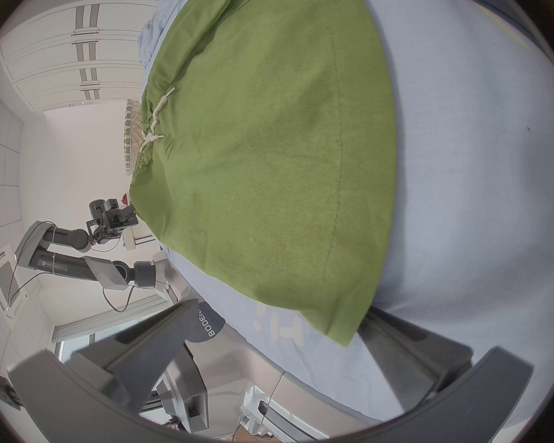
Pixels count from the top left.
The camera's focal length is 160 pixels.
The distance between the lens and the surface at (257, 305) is 132 mm.
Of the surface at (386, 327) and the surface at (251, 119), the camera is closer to the surface at (386, 327).
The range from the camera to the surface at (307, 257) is 79 mm.
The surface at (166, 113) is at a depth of 183 mm.
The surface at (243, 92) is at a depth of 86 mm.
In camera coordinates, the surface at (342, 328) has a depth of 70 mm.
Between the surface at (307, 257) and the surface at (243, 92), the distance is 107 mm.
